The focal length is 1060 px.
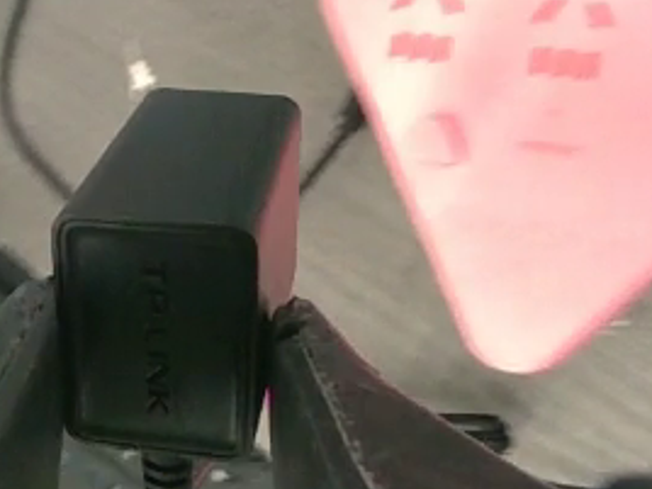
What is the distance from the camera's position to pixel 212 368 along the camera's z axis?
5.08 inches

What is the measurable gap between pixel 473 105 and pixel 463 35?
0.068 ft

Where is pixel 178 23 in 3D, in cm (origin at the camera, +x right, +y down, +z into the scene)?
(-5.5, -8.2, 38.4)

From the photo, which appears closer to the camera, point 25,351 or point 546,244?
point 25,351

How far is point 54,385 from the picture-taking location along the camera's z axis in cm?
13.1

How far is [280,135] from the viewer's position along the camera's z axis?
0.150 meters

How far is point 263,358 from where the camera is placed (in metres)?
0.134

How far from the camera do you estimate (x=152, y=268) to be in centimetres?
12.4

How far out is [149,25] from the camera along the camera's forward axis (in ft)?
1.280

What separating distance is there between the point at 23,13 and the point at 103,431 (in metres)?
0.318

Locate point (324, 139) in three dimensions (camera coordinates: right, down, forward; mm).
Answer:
(-2, -37, 369)

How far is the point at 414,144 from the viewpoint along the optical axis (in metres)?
0.314

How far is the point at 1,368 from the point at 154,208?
28mm

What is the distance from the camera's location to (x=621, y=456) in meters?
0.347

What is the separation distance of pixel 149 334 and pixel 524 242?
0.191 m

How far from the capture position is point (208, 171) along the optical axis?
135 mm

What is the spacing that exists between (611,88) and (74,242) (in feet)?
0.667

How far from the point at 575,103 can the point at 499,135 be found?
0.022 metres

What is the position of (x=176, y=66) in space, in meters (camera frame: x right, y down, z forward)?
(-0.057, -0.067, 0.389)
